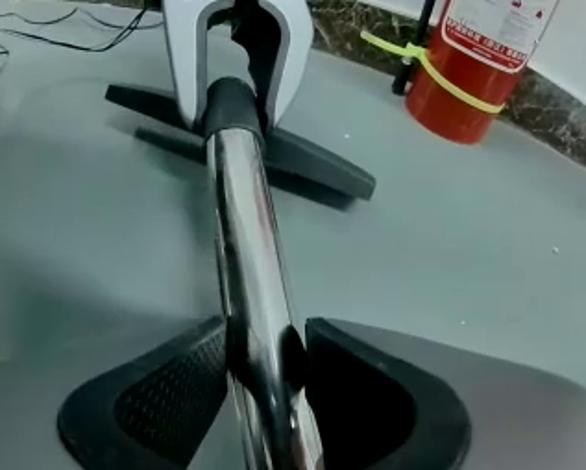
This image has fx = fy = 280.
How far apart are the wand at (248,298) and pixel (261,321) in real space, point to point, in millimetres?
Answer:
11mm.
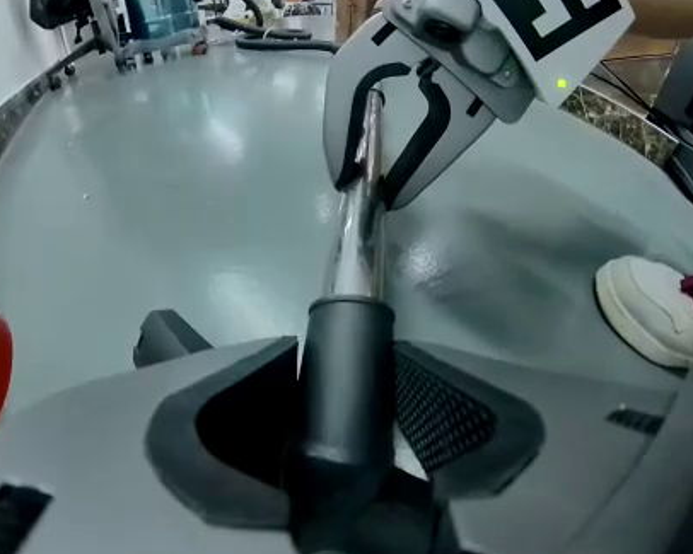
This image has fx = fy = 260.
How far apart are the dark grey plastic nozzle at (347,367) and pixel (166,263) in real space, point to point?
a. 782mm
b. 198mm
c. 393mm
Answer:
b
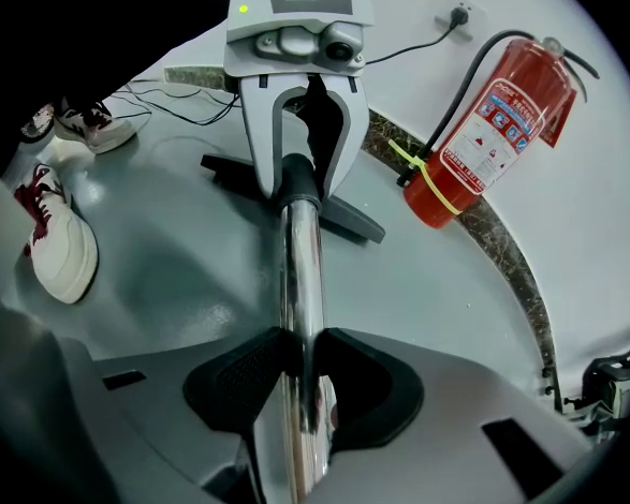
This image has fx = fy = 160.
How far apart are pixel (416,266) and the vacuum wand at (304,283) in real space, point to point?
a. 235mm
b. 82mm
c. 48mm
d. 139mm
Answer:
a
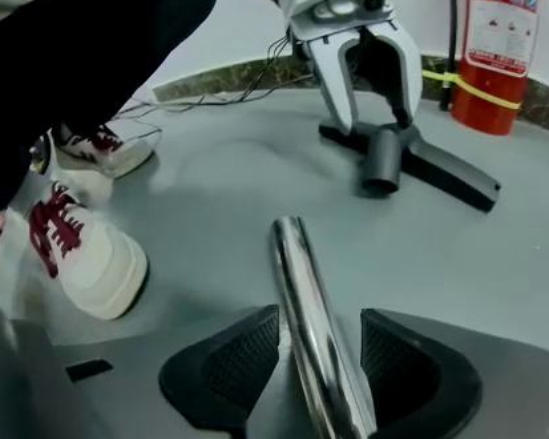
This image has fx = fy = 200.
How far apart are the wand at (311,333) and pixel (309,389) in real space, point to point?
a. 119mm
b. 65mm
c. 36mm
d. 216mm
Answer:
c
